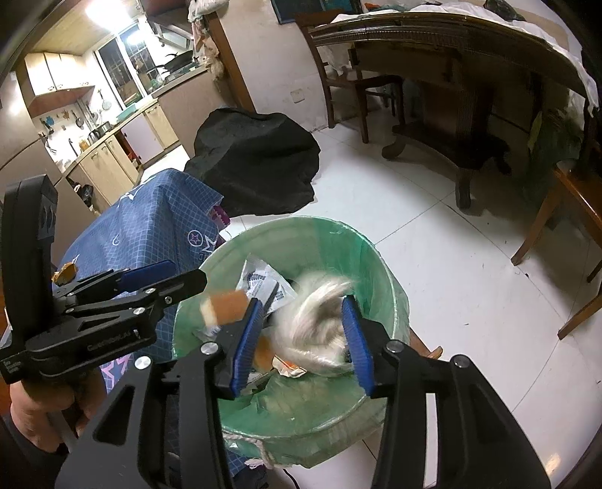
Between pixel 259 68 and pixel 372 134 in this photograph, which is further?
pixel 372 134

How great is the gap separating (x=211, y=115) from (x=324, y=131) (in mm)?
828

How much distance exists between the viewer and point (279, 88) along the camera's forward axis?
1.259 m

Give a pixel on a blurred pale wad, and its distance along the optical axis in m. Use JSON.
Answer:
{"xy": [320, 331], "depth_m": 0.149}

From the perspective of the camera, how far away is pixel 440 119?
0.797 m

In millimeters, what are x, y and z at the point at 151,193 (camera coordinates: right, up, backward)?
(-326, 117, -404)

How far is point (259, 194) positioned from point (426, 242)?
759mm

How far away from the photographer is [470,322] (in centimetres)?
54.8

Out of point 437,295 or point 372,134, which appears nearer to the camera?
point 437,295

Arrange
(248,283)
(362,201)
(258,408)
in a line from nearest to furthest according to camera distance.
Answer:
(258,408), (248,283), (362,201)

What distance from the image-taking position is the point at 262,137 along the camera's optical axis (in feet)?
3.564

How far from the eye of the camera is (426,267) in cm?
71.0

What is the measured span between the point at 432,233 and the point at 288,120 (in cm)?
95.2

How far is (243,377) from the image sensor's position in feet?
0.230

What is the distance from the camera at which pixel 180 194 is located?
18.59 inches

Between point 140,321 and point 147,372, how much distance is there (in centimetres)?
4.7

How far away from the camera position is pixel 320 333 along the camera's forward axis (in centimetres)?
14.9

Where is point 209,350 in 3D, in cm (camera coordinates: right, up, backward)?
(-3.4, -3.7, -7.3)
